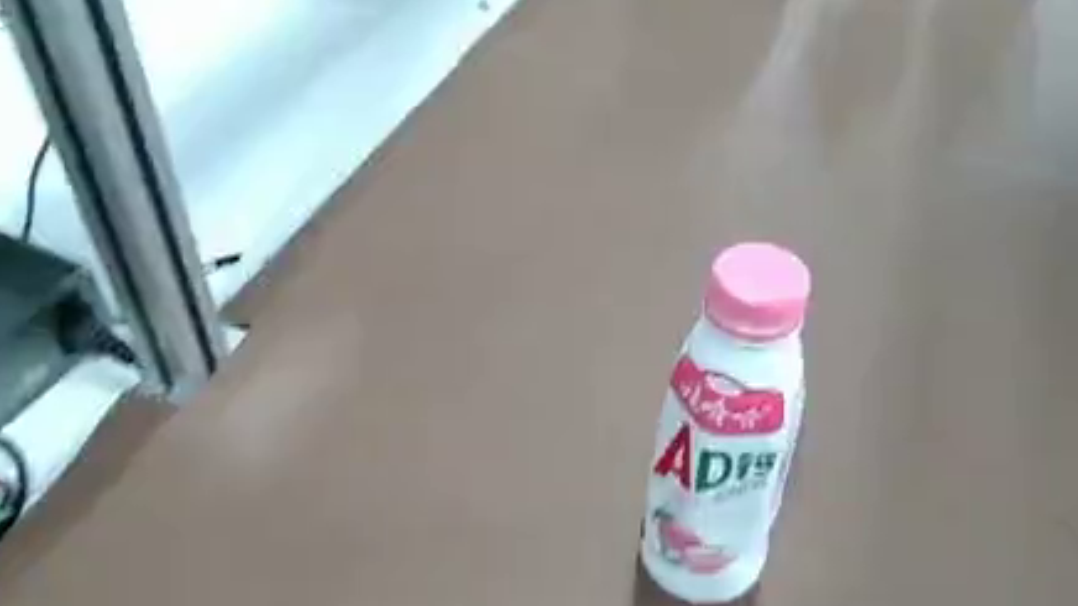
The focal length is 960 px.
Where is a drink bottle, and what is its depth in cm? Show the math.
Position in the image: (718, 481)
Edge pixels: (661, 405), (798, 441)
Apparent size = sqrt((798 - 661)^2 + (441 - 405)^2) = 142 px
Actual size: about 6.1 cm
Depth = focal length * actual size / apparent size = 960 * 6.1 / 142 = 41.2 cm
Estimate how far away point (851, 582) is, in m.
0.51
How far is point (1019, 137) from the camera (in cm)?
82.1
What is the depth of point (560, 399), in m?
0.60
